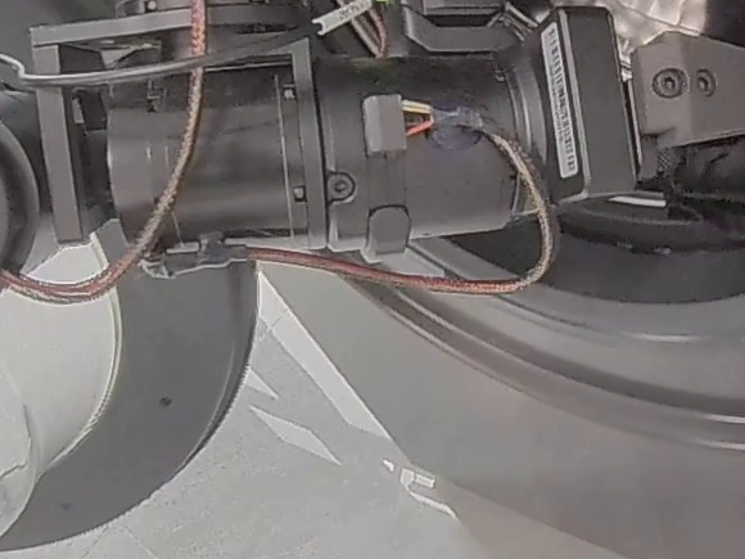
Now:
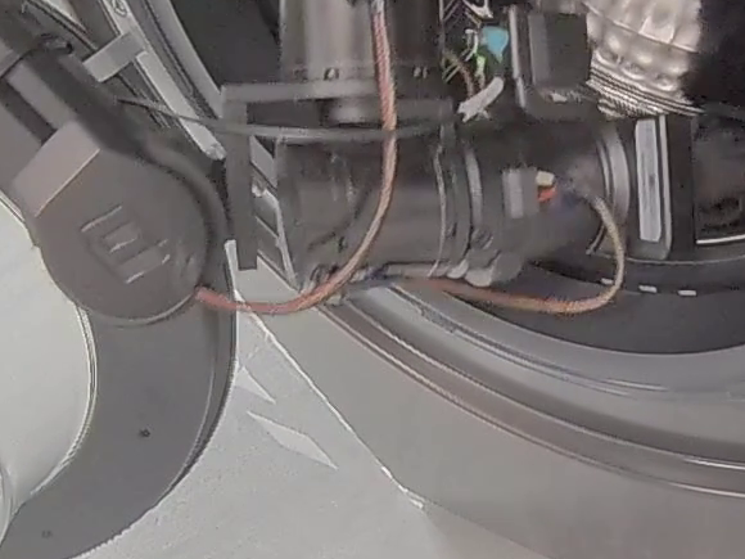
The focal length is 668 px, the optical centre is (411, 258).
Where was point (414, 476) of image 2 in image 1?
[426, 452]
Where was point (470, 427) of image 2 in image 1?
[487, 393]
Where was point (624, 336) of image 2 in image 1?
[641, 291]
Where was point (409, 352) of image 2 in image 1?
[427, 319]
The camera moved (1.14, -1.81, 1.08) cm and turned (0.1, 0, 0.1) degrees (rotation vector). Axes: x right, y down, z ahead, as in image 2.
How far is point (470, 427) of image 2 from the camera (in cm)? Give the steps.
Same point in image 1: (487, 393)
Lens distortion: small
Without the rotation = (487, 393) rotated by (-0.1, 0, -0.1) degrees = (487, 394)
Parallax in y = 394 - 427 = -33 px
Pixels from centre = 394 - 258 = 136 px
Depth = (focal length × move down - pixels from centre × move ahead) / parallax = (668 × (-1.81) - 136 × 1.08) / (-33) = (-1209.08 - 146.88) / (-33) = -1355.96 / (-33) = 41.1 cm
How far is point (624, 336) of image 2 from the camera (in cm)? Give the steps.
Same point in image 1: (641, 291)
Lens distortion: small
Without the rotation = (641, 291) rotated by (-0.1, 0, -0.1) degrees = (641, 292)
Parallax in y = 292 - 336 = -44 px
Pixels from centre = 292 - 258 = 34 px
Depth = (focal length × move down - pixels from centre × move ahead) / parallax = (668 × (-1.81) - 34 × 1.08) / (-44) = (-1209.08 - 36.72) / (-44) = -1245.8 / (-44) = 28.3 cm
